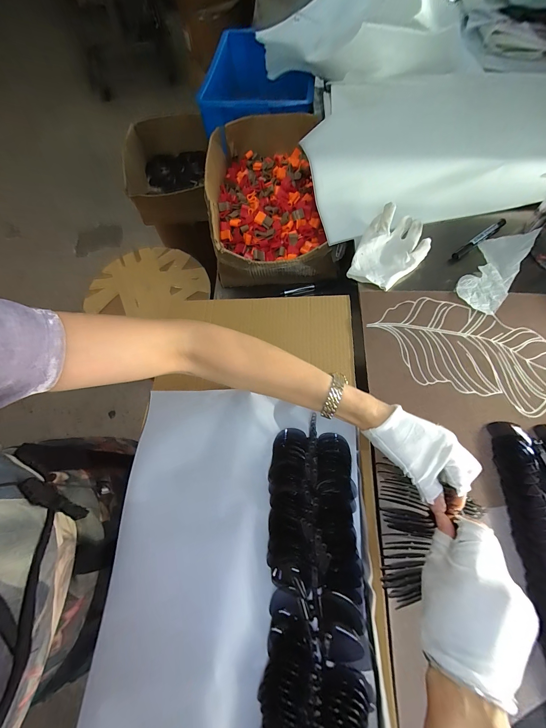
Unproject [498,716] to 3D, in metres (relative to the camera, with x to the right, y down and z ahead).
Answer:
(0.157, 0.246, 0.191)

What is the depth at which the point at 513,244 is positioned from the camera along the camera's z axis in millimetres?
489

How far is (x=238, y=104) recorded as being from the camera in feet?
2.41

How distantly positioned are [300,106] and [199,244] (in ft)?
1.74

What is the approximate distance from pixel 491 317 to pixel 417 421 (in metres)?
0.28

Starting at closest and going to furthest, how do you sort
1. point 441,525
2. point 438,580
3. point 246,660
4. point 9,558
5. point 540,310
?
point 9,558 → point 438,580 → point 441,525 → point 246,660 → point 540,310

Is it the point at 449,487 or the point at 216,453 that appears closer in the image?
the point at 449,487

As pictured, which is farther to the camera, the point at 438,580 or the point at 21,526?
the point at 438,580

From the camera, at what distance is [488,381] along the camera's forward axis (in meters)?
0.40

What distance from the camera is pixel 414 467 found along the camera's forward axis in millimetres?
282

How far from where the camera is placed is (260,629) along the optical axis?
1.020ft

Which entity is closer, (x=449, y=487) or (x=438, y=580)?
(x=438, y=580)

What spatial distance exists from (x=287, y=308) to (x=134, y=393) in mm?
1126

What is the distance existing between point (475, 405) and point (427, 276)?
0.23 metres

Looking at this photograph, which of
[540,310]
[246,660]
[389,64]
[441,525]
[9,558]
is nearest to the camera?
[9,558]

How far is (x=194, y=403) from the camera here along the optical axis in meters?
0.41

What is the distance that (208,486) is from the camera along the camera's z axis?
36.0 cm

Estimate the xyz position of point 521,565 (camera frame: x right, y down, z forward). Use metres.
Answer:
(0.285, 0.231, 0.314)

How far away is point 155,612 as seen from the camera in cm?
30.9

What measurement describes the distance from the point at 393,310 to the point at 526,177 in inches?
15.23

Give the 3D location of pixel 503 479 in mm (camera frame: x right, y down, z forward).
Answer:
(294, 148, 349)

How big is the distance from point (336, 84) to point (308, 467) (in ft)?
2.93

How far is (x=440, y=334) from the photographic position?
43.3 centimetres
